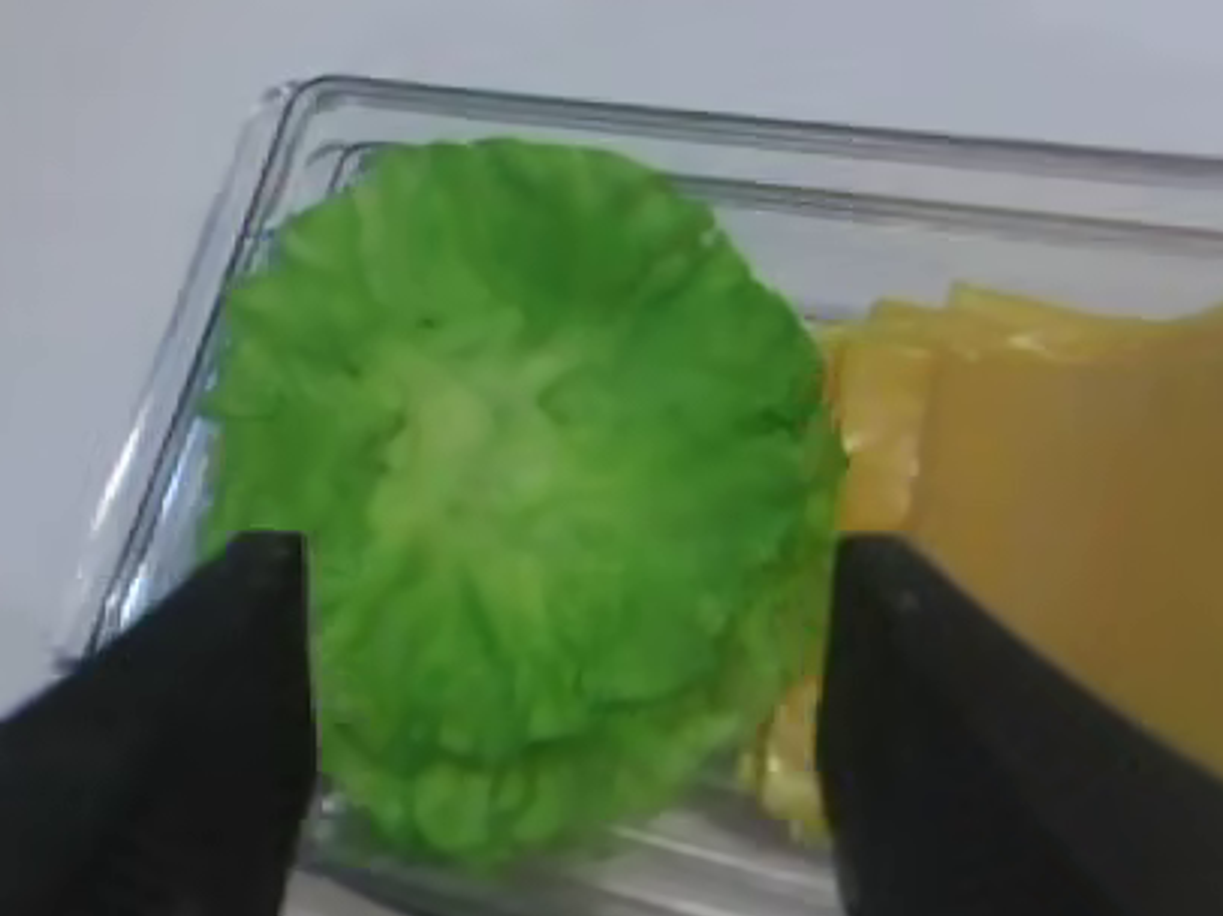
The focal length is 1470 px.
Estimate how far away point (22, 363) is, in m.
0.359
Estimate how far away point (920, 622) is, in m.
0.100
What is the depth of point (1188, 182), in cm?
30.1
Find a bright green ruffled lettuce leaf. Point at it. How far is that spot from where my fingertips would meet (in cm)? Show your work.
Where the fingertips would meet: at (566, 641), depth: about 12.2 cm
Bright green ruffled lettuce leaf: at (525, 402), depth: about 27.7 cm
Ahead = object depth - fingertip depth = 27.7 - 12.2 = 15.5 cm
Right of the fingertips: about -0.8 cm
Down from the fingertips: about -1.3 cm
Total distance = sqrt(ahead^2 + right^2 + down^2) = sqrt(15.5^2 + (-0.8)^2 + (-1.3)^2) = 15.6 cm
